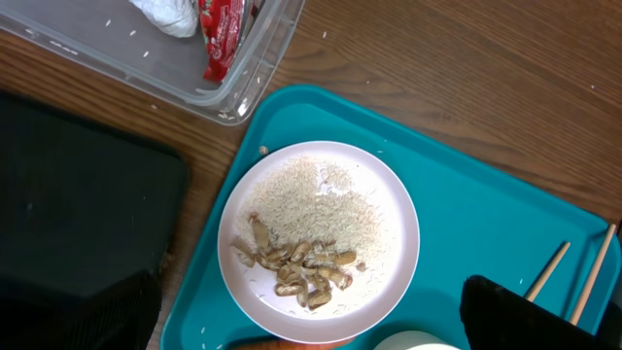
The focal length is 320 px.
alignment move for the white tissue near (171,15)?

Roughly 4.4 inches left and 3.1 inches up.

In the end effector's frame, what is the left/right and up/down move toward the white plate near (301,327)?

It's 0.4 inches left and 7.3 inches down.

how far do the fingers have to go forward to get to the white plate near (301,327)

Around 5.2 inches to go.

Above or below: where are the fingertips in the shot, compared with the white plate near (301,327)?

The fingertips appear above the white plate near (301,327) in the shot.

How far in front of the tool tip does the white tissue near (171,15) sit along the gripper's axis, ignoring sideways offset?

8.3 inches forward.

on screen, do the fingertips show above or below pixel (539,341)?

The fingertips appear above pixel (539,341) in the image.

